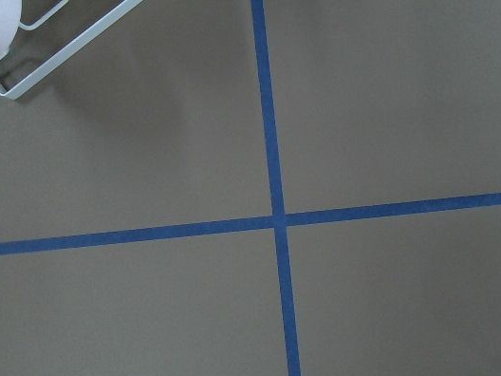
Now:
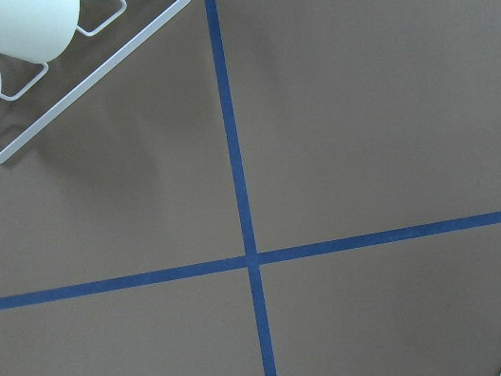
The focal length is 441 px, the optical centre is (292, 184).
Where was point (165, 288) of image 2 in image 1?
[185, 244]
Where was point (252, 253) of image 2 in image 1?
[280, 213]
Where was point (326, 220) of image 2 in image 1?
[361, 184]
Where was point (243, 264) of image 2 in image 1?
[269, 224]
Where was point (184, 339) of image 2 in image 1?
[202, 298]
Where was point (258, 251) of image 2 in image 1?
[286, 211]
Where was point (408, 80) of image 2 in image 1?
[461, 38]
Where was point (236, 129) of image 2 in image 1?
[271, 79]
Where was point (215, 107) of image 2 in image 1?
[250, 54]
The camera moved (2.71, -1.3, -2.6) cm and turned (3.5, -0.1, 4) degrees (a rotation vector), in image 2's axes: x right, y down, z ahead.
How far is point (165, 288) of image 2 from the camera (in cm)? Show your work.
Match in image 1: (185, 244)
Lens distortion: small
With the camera's turn undone = (185, 244) rotated by (-3.5, 0.1, -4) degrees = (190, 279)
Disparity in x = 190 - 165 = 25 px
Pixels from centre = 190 - 292 = -102 px
Depth = (focal length * move right - pixels from centre * move ahead) / disparity = (441 * 2.71 - (-102) * (-2.6)) / 25 = (1195.11 - 265.2) / 25 = 929.91 / 25 = 37.2 cm
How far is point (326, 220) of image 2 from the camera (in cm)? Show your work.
Match in image 1: (361, 184)
Lens distortion: small
With the camera's turn undone = (361, 184) rotated by (-3.5, 0.1, -4) degrees = (363, 206)
Disparity in x = 363 - 326 = 37 px
Pixels from centre = 363 - 292 = 71 px
Depth = (focal length * move right - pixels from centre * move ahead) / disparity = (441 * 2.71 - 71 * (-2.6)) / 37 = (1195.11 - (-184.6)) / 37 = 1379.71 / 37 = 37.3 cm
